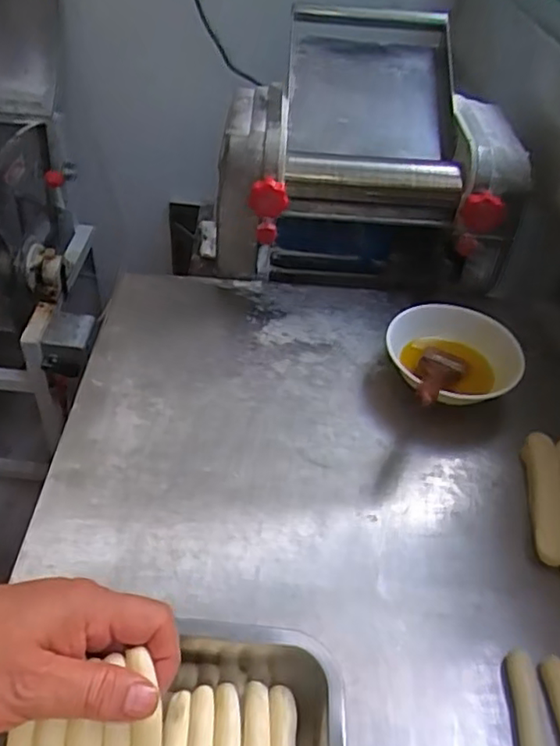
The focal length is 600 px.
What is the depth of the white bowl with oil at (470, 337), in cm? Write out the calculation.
Edge pixels: (387, 354), (523, 354)
Real span ≈ 15.8 cm
Span in the image = 523 − 387 = 136 px
Depth = focal length × real span / span in the image = 600 × 15.8 / 136 = 69.7 cm
